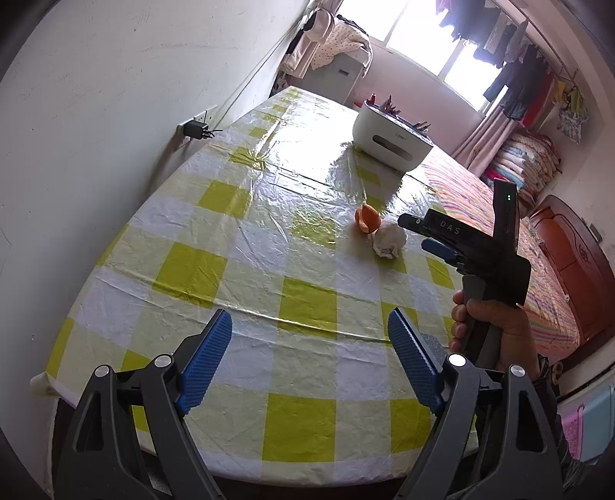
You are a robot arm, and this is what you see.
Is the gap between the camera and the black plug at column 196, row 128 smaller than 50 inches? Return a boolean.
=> true
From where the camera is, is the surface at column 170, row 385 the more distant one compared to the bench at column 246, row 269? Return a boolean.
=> false
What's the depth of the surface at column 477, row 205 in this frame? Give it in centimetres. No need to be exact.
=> I'd estimate 79 centimetres.
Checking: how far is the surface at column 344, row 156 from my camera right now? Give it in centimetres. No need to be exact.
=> That's 49 centimetres.
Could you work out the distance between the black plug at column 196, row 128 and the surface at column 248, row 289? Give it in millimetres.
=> Looks like 601 millimetres.
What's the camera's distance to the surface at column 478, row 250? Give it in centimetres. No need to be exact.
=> It's about 18 centimetres away.
